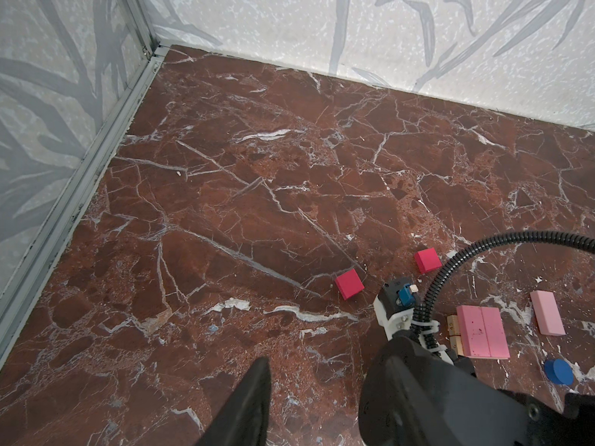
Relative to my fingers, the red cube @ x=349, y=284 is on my right.
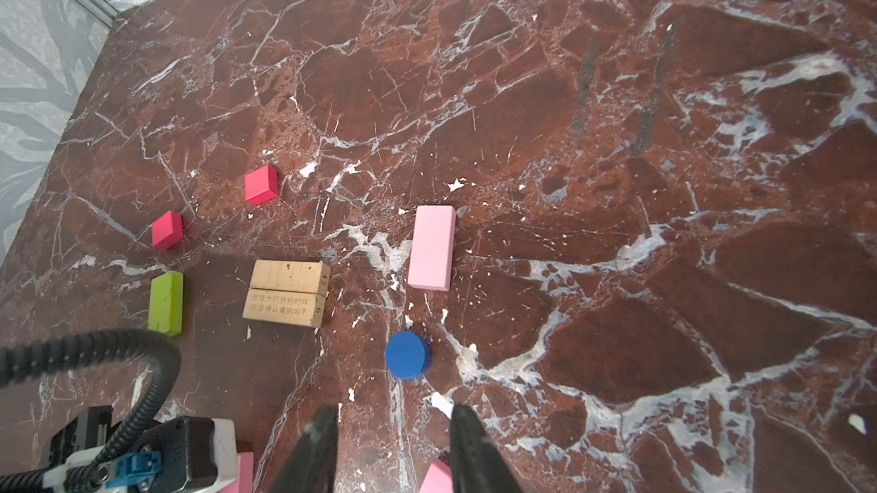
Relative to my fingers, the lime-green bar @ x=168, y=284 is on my left.
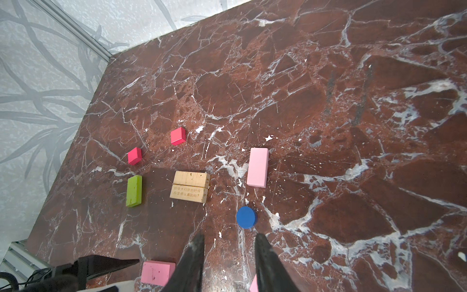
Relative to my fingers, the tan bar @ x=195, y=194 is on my left.
